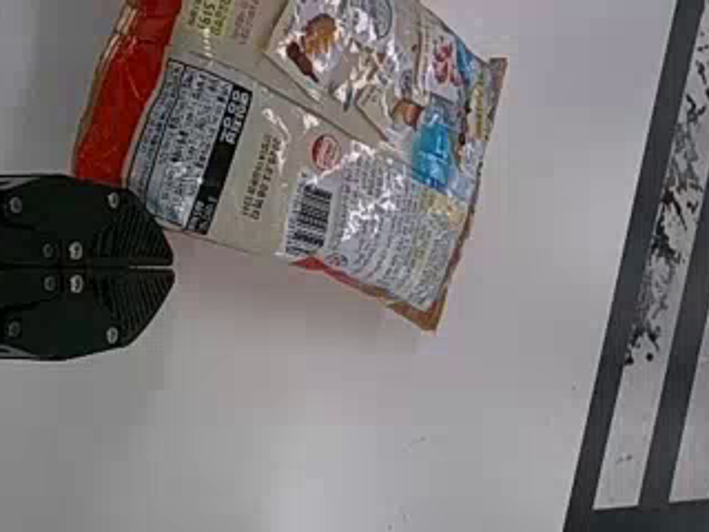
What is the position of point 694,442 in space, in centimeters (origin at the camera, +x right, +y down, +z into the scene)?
(175.7, 91.5, 260.4)

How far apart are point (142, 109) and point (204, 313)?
105 mm

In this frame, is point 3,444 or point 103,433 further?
point 103,433

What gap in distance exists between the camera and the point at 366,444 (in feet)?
1.02

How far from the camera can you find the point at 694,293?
2.43 metres

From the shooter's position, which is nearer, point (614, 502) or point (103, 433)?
point (103, 433)

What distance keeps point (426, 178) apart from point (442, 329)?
0.13 metres

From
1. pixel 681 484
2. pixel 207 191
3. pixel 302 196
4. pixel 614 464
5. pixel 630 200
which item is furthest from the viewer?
pixel 681 484

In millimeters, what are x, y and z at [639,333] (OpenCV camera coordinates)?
(1215, 290, 2137)

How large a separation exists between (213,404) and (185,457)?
0.03 metres

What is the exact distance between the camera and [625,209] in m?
0.47

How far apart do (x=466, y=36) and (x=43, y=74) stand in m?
0.26

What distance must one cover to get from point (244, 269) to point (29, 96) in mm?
121

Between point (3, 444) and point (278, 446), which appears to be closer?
point (3, 444)

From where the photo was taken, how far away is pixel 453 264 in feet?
0.90

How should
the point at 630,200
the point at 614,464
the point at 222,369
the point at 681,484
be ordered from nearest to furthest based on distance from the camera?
1. the point at 222,369
2. the point at 630,200
3. the point at 614,464
4. the point at 681,484

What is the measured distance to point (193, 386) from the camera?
0.24 m

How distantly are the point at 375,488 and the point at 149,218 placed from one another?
0.770ft

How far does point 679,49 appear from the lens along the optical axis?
6.905 feet

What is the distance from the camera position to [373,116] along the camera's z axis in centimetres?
22.5

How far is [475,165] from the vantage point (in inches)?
10.75

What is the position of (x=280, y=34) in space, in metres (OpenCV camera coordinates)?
(-0.030, -0.093, 0.190)

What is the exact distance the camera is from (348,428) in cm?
30.0
